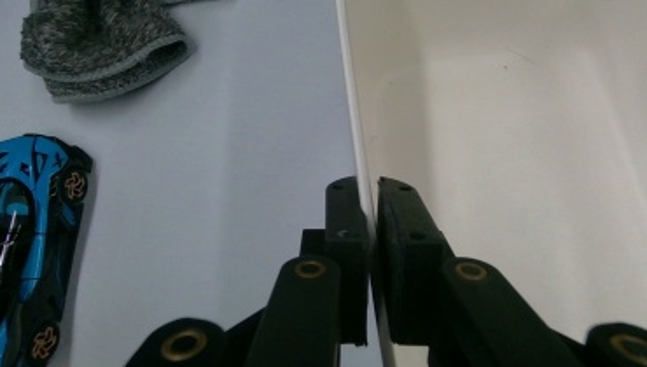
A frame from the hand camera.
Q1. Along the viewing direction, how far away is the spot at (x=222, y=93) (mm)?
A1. 254 mm

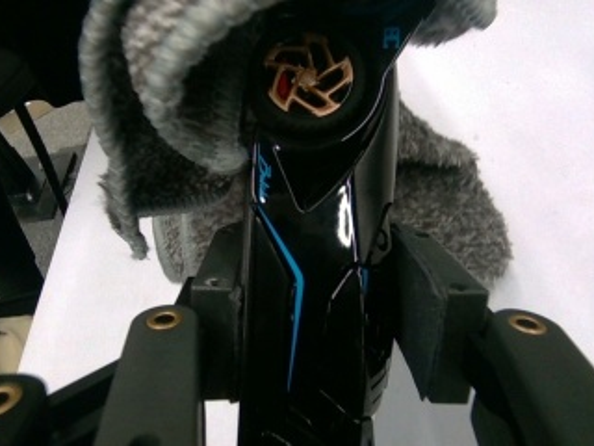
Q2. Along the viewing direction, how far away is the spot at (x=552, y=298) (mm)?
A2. 182 mm

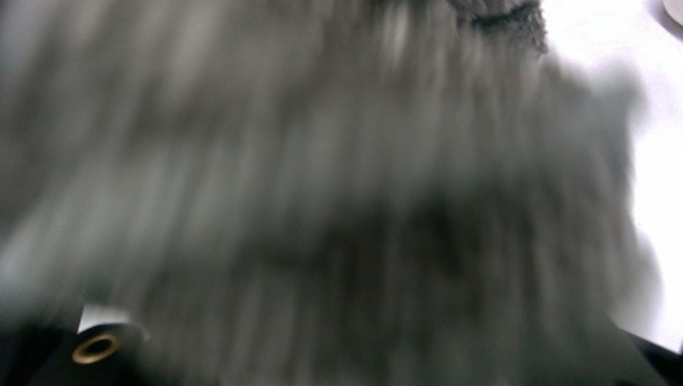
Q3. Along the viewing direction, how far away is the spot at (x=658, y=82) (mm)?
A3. 174 mm

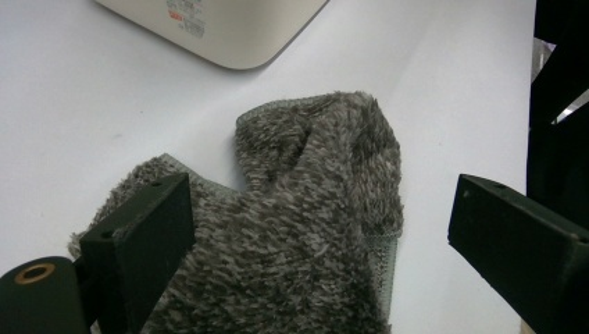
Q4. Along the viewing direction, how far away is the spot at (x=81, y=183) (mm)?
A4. 166 mm

